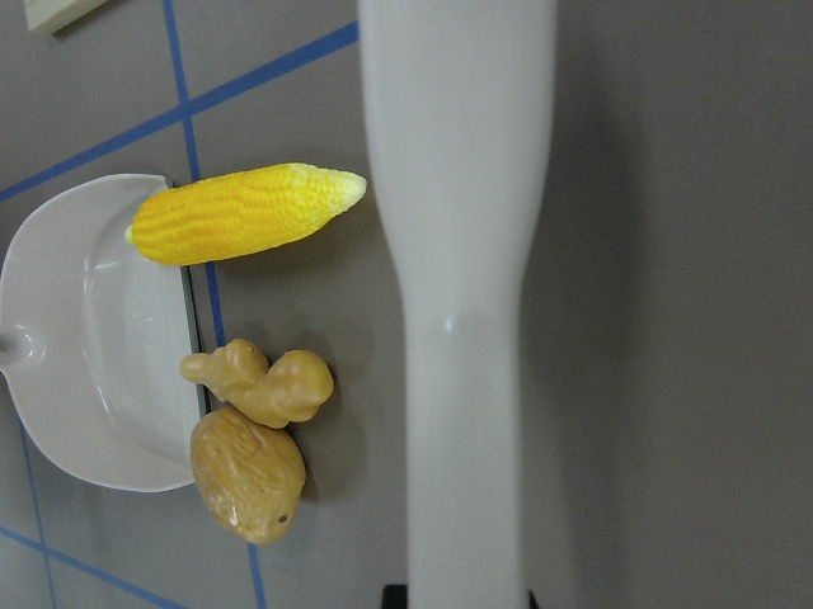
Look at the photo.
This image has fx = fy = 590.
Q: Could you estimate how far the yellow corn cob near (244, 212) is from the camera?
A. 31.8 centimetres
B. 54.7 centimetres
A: A. 31.8 centimetres
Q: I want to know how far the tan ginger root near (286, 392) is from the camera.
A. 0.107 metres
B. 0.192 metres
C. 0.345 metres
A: C. 0.345 metres
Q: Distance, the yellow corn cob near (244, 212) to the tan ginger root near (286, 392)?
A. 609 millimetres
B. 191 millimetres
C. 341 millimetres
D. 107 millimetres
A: D. 107 millimetres
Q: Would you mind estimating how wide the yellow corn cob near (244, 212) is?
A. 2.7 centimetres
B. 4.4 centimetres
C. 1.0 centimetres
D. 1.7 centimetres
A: B. 4.4 centimetres
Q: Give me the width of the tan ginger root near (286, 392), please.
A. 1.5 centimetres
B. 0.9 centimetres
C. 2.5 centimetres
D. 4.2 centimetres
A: D. 4.2 centimetres
